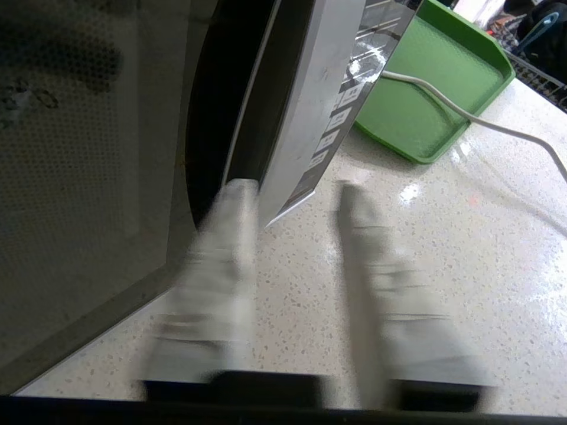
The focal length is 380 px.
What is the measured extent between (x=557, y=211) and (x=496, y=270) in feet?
0.530

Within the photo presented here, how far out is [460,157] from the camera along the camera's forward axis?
19.23 inches

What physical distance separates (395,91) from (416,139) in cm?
8.3

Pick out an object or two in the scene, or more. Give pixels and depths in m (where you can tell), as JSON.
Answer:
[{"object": "button panel", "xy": [339, 112]}, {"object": "green tray", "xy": [427, 100], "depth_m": 0.528}, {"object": "door", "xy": [25, 176]}, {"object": "white cable", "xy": [517, 134]}]

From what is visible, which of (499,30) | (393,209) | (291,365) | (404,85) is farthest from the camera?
(499,30)

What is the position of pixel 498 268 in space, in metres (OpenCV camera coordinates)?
(0.220, 0.058, 0.406)

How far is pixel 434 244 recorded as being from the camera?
39.5 cm

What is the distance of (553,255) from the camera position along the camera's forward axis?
44.6 centimetres

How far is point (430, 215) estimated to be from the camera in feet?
1.365

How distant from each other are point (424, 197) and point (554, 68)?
0.799m

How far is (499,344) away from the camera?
1.156ft

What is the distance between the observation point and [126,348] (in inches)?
9.16

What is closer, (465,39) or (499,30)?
(465,39)

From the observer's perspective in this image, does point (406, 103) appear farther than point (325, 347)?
Yes

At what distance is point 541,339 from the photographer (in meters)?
0.373

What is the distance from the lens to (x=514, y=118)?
0.583 metres

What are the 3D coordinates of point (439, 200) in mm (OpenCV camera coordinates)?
(171, -13, 433)

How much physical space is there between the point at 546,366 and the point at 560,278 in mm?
117
